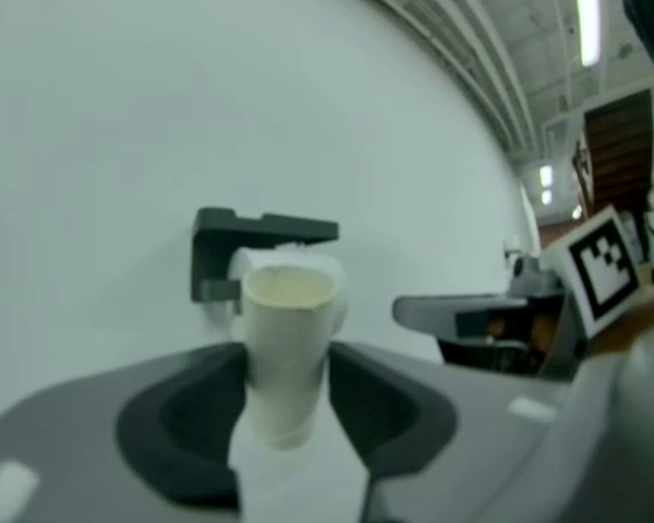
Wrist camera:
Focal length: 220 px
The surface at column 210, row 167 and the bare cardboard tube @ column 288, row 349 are 28.5 cm apart.
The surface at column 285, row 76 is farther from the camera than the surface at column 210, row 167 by 9.0 cm.
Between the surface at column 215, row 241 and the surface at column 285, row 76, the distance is 37.1 cm.
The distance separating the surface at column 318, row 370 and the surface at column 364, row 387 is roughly 2.4 cm.
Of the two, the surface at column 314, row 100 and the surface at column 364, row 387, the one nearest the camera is the surface at column 364, row 387.
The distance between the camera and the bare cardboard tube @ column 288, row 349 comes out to 8.1 cm.
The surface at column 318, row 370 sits 9.5 cm from the camera.
